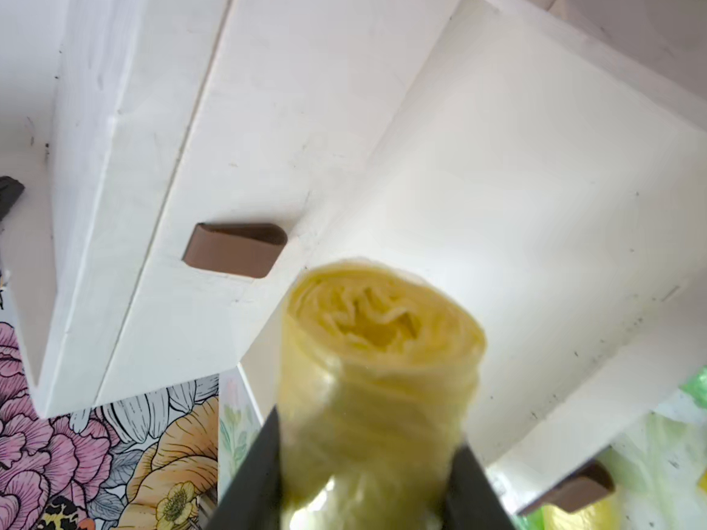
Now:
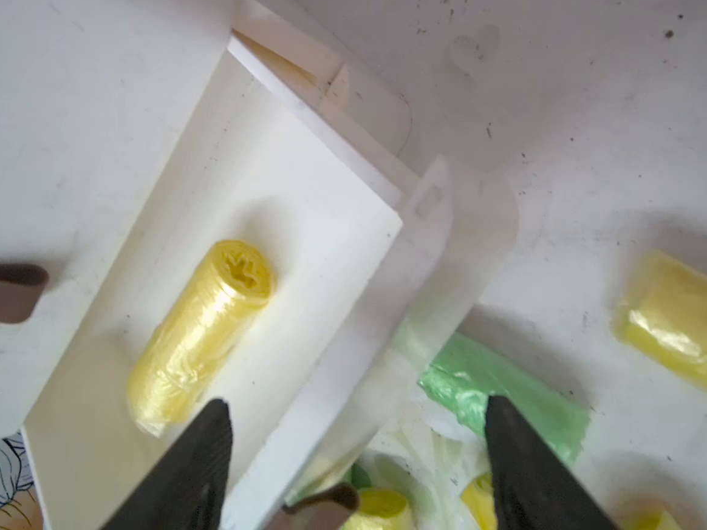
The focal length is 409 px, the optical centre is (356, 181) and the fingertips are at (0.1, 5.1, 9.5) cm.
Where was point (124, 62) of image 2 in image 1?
[379, 11]
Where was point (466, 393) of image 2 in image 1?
out of view
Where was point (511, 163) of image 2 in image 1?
out of view
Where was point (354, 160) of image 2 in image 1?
[685, 103]
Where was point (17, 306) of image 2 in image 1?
[264, 263]
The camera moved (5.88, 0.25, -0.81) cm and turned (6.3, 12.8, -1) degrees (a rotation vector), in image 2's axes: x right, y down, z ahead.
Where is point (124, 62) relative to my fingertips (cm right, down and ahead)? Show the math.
Match in image 1: (379, 11)
Lens distortion: small
Corrected for the turn = (379, 11) rotated by (-6.3, -12.8, 1) degrees = (290, 60)
Parallax in x = 290 - 124 = 166 px
Pixels from centre = 290 - 356 = -66 px
Depth = (focal length * move right - pixels from centre * move ahead) / parallax = (409 * 5.88 - (-66) * (-0.81)) / 166 = (2404.92 - 53.46) / 166 = 2351.46 / 166 = 14.2 cm
Right of the camera ~ -8.1 cm
Down from the camera ~ -3.9 cm
From the fingertips = (right, down, depth) - fingertips = (-8.1, -3.9, 14.2) - (0.1, 5.1, 9.5) = (-8.2, -9.0, 4.7) cm
Between the fingers? no
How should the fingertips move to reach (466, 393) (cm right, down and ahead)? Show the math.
Match in image 1: out of view, so can't triangulate
Estimated depth ~ 20.9 cm
Right of the camera ~ 5.6 cm
Down from the camera ~ 10.1 cm
From the fingertips = (right, down, depth) - fingertips = (5.6, 10.1, 20.9) - (0.1, 5.1, 9.5) = (5.5, 5.0, 11.4) cm
Between the fingers? no
